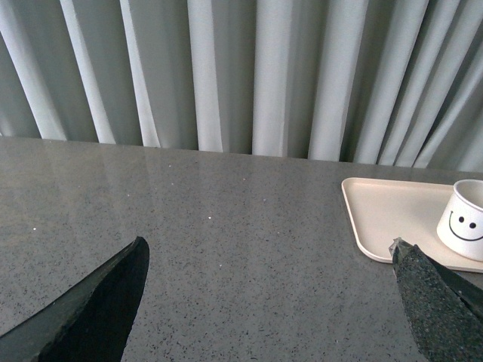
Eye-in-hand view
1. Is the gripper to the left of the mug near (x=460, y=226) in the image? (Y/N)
Y.
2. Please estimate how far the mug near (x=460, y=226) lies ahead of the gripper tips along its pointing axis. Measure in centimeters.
25.2 cm.
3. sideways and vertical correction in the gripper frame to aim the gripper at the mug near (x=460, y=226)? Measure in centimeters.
Right by 29.6 cm, down by 18.7 cm.
